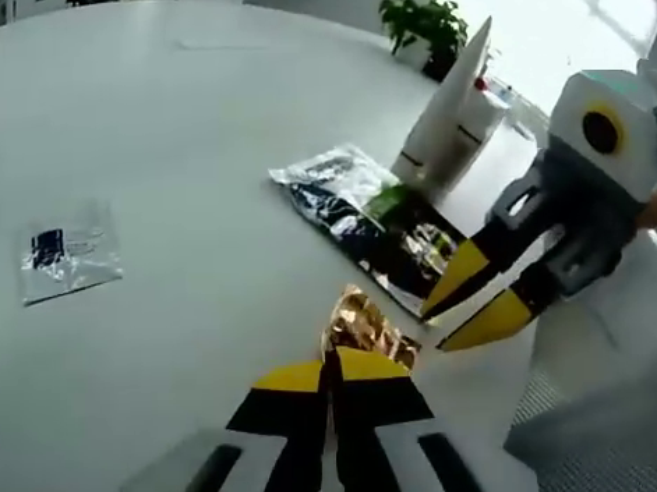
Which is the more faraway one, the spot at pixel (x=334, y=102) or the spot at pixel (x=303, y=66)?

The spot at pixel (x=303, y=66)

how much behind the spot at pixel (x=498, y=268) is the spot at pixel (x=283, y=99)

6.9 in

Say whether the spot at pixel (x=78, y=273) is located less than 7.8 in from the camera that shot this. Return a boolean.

True

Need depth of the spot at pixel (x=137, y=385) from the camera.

3.9 in

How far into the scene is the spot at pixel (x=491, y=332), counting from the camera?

4.9 in

